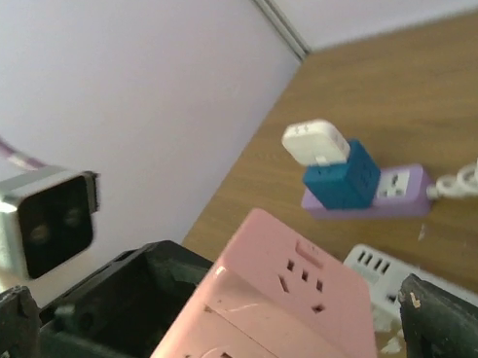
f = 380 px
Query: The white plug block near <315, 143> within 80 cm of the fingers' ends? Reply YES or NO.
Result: YES
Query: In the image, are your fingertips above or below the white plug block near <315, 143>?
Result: below
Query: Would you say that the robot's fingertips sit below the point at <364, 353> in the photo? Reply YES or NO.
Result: NO
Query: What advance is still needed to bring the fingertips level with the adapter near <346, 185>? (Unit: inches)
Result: 11.6 in
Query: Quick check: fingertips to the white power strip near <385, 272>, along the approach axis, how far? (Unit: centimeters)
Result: 22.0 cm
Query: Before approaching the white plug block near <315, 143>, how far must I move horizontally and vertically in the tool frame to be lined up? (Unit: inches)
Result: 4.1 in right, 3.1 in down
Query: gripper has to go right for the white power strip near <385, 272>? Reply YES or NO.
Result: YES
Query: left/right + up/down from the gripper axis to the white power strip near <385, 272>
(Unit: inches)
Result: 6.4 in right, 7.1 in down
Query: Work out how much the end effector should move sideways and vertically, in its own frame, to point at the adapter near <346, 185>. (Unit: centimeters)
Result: 13.8 cm right, 12.2 cm down
